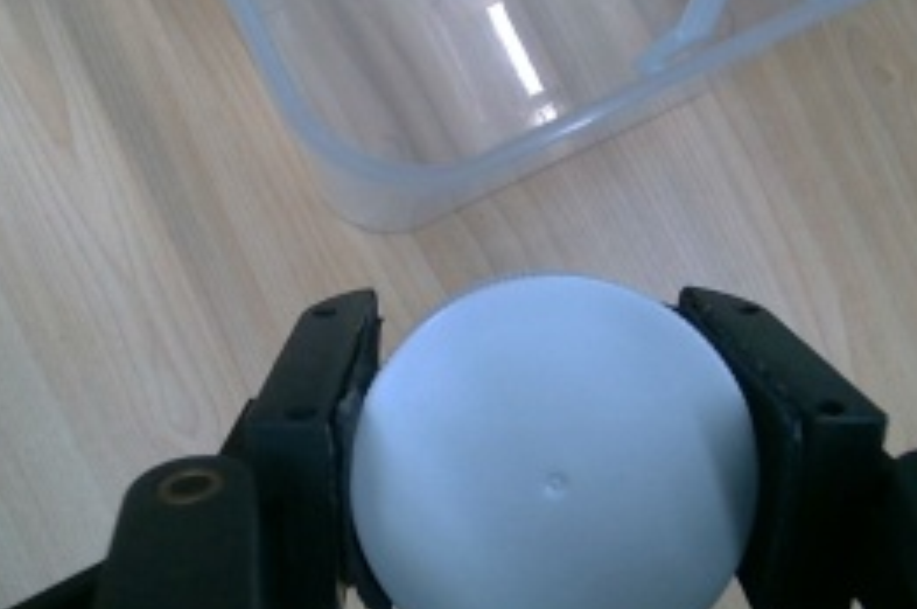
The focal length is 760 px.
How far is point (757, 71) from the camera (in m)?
0.30
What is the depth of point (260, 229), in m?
0.27
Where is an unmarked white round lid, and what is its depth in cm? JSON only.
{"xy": [554, 467], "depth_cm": 7.7}
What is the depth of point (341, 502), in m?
0.08
